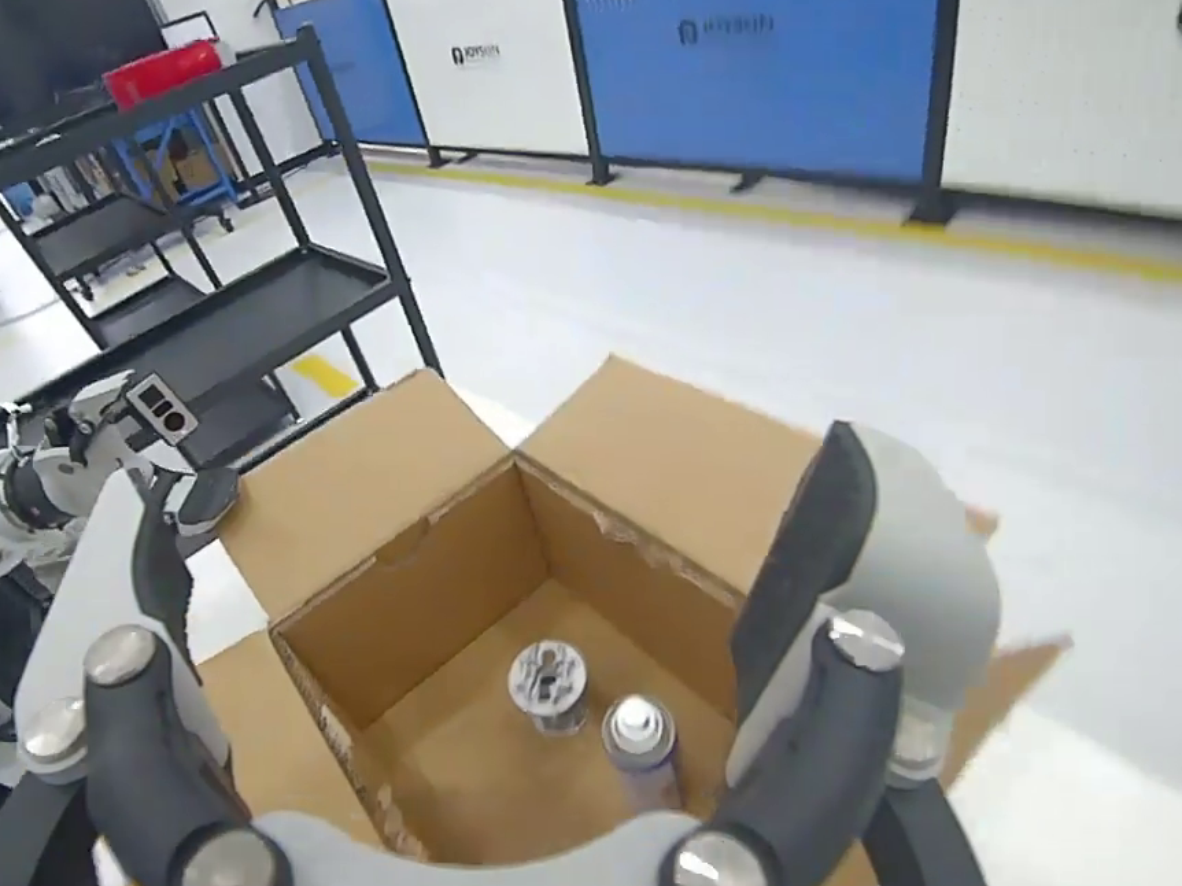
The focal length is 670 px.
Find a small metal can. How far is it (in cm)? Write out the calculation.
Pixel: (547, 680)
Opposite edges: (509, 687), (584, 687)
Apparent span = 584 - 509 = 75 px
True span ≈ 5.5 cm
Distance = focal length × true span / apparent span = 670 × 5.5 / 75 = 49.1 cm
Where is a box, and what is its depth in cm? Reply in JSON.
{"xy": [401, 550], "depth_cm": 50.5}
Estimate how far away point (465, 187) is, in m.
3.564
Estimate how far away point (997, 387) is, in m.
1.532
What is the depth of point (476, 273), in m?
2.680
